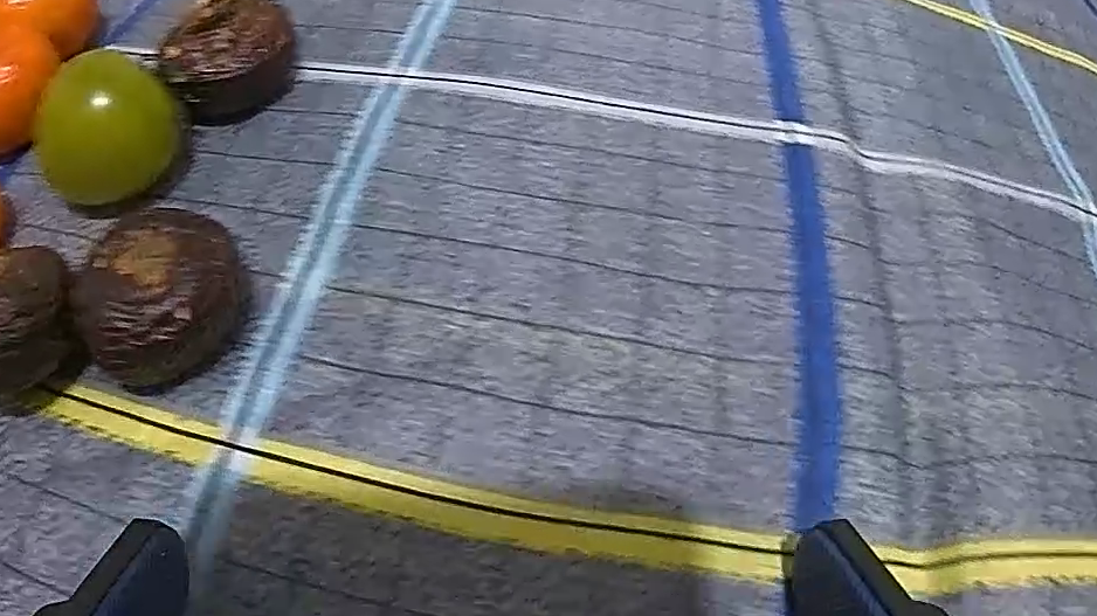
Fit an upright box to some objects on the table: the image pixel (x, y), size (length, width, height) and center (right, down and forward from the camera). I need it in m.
- dark brown dried mushroom: [163, 292]; [0.030, 0.029, 0.021]; [-0.070, 0.001, 0.120] m

